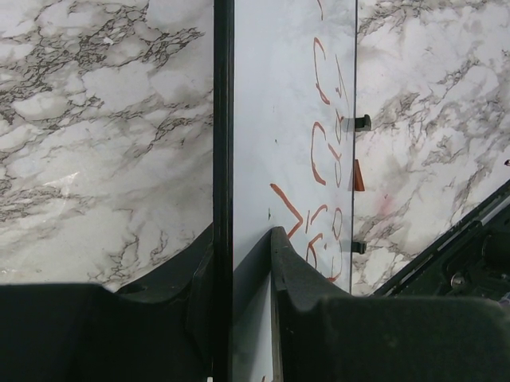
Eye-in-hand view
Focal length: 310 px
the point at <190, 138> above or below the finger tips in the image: above
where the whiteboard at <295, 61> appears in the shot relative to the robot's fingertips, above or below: above
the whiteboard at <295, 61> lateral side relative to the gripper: right
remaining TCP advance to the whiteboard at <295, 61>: 6.9 centimetres
